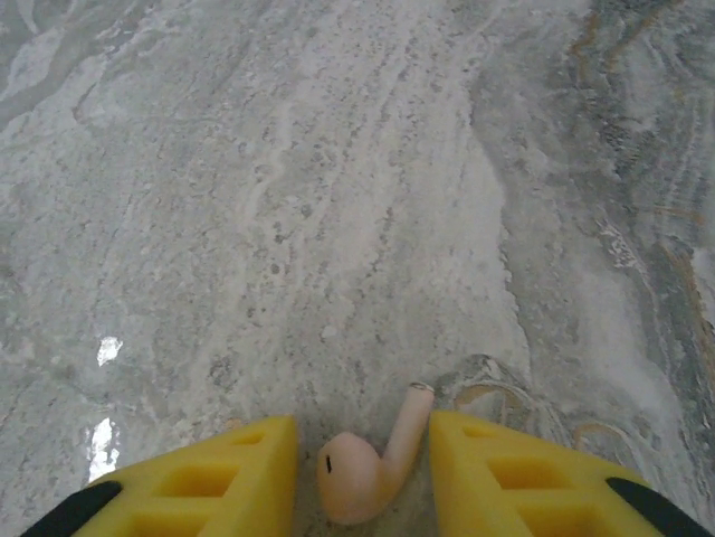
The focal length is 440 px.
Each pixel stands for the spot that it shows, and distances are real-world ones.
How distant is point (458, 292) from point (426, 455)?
39 mm

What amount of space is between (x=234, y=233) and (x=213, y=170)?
0.020m

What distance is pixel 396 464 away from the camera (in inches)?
3.66

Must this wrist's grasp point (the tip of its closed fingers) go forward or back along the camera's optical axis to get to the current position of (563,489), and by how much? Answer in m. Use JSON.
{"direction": "back", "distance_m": 0.032}

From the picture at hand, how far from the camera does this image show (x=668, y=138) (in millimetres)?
124

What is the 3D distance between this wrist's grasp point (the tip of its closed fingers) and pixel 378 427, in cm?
0.5

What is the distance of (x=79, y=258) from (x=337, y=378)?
72 millimetres

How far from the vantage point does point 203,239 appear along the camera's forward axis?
0.112 meters

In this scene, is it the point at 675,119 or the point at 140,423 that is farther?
the point at 675,119

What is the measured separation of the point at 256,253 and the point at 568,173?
8.7cm

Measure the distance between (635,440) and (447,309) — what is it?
5.0cm

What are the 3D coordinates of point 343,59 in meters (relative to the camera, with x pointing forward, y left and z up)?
(0.133, 0.005, 0.064)

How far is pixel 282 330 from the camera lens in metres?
0.104

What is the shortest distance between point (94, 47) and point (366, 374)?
0.424 ft

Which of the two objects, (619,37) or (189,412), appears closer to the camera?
(189,412)

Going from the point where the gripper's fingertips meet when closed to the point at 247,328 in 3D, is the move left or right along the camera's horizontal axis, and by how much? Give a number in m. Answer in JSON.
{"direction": "left", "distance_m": 0.028}

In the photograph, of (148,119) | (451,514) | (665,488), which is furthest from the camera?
(148,119)

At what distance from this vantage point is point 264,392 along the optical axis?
0.327 ft

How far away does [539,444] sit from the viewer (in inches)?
2.90

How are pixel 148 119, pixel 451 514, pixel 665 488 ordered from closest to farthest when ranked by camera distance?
pixel 451 514 < pixel 665 488 < pixel 148 119

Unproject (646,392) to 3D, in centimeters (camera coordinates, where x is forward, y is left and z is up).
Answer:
(10.0, -6.7, -2.9)

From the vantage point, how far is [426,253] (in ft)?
0.366

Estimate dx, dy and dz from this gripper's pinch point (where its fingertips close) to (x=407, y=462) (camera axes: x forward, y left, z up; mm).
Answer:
(0, -9, -6)

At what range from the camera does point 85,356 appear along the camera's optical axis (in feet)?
0.335

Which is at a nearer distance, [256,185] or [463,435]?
[463,435]

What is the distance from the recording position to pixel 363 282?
0.109m

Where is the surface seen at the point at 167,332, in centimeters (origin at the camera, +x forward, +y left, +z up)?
(10.4, 4.6, -1.5)
